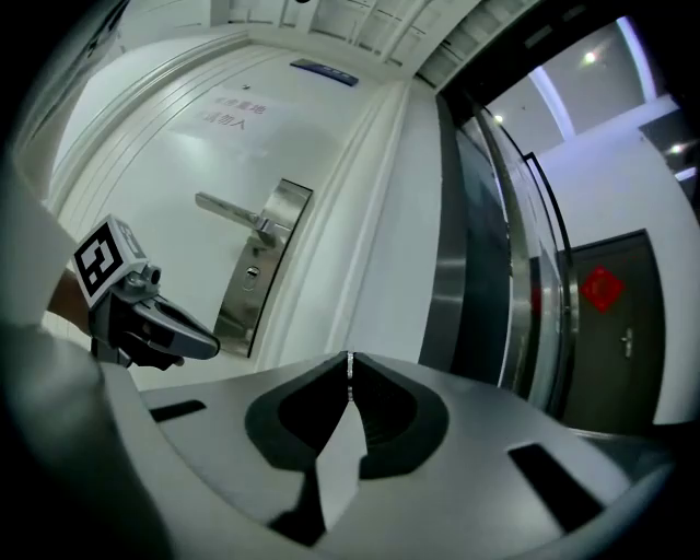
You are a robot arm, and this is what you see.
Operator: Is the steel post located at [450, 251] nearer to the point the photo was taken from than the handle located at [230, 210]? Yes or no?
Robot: no
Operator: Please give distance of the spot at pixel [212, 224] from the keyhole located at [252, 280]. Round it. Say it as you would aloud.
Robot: thirteen centimetres
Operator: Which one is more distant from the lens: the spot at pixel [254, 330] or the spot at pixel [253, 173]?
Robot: the spot at pixel [253, 173]
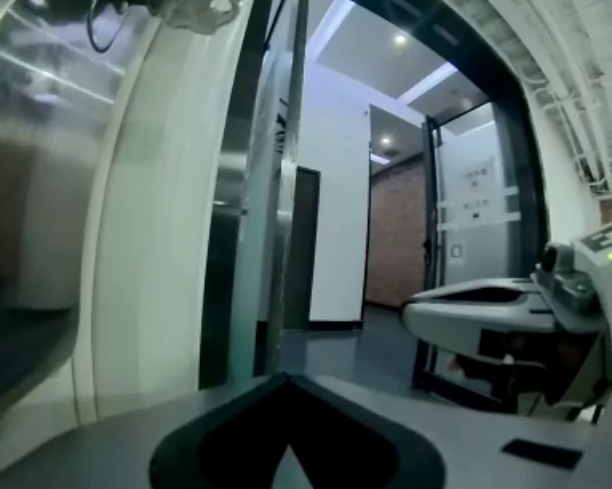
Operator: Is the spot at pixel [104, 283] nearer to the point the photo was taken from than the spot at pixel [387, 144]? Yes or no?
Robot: yes
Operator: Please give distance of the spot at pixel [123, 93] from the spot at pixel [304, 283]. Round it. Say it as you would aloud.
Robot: three hundred thirty-six centimetres
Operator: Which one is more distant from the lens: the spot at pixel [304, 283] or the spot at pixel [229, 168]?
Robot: the spot at pixel [304, 283]
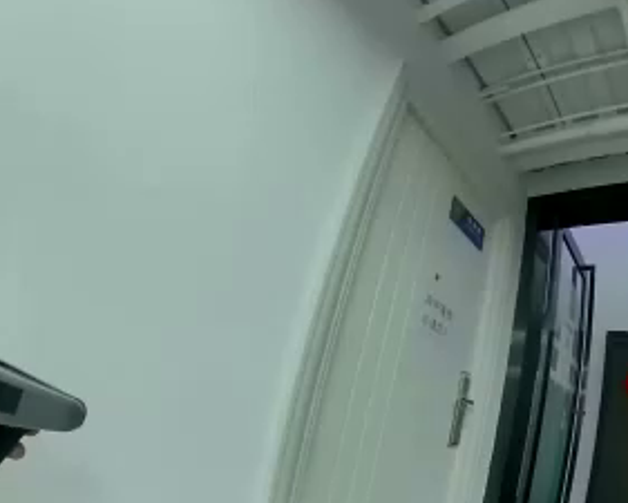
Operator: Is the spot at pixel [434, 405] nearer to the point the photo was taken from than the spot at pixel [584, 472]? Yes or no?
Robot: yes
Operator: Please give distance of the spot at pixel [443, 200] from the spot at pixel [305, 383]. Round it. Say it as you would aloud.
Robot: ninety-eight centimetres
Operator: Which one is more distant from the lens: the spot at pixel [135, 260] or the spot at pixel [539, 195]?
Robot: the spot at pixel [539, 195]
